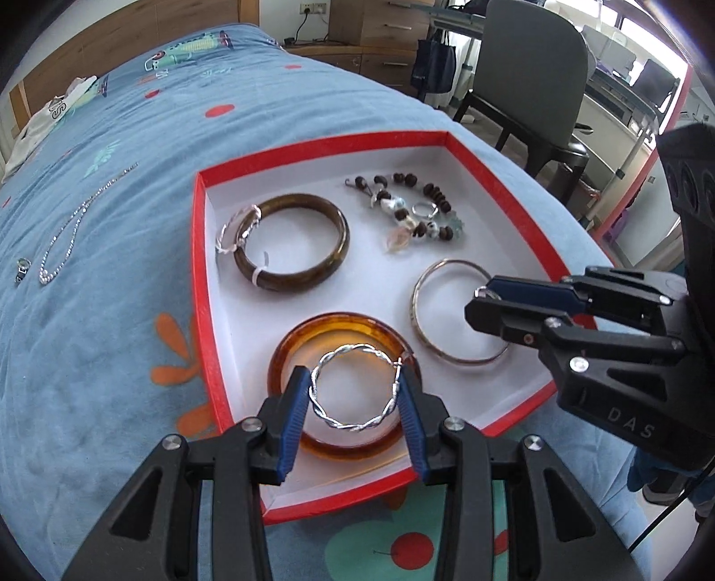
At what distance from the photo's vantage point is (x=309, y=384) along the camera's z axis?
11.4 cm

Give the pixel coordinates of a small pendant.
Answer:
(21,268)

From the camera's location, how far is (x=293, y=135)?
0.777ft

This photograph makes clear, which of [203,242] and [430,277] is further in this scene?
[430,277]

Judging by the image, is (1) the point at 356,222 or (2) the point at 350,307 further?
(1) the point at 356,222

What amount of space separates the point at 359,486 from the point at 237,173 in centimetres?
20.0

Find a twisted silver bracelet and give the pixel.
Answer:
[353, 425]

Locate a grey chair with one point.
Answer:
[536,67]

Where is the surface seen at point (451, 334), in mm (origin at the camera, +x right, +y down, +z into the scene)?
(56, 19, 152)

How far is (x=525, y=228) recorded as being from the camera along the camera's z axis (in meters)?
0.159

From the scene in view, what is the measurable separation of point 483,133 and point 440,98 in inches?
14.16

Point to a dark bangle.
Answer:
(293, 244)

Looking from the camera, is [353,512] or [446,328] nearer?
[353,512]

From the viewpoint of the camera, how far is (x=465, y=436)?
2.81 inches

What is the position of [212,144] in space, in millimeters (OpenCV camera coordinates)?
(-150, -167, 229)

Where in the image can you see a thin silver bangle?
(420,322)

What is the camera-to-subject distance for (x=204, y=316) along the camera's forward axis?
115 mm

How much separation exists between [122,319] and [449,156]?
10.87 inches

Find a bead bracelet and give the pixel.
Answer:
(425,210)

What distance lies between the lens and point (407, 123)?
272 mm

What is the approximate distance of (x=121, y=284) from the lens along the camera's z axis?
0.141m

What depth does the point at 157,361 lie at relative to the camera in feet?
0.403

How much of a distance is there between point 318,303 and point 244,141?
8.06 inches
